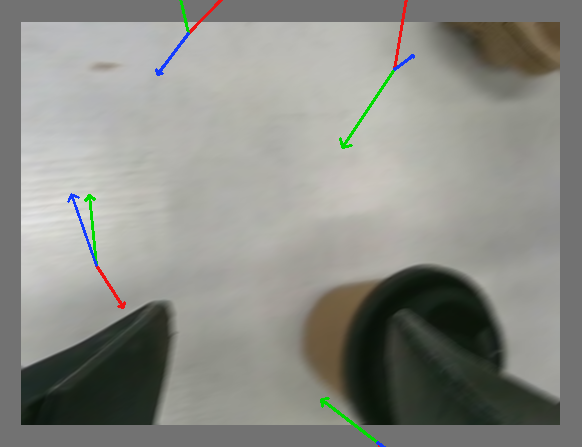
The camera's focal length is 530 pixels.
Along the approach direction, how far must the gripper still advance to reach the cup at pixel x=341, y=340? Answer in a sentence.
I'd say 5.6 cm.

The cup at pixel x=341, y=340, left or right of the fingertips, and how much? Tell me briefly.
Best guess: 2.7 cm to the right.

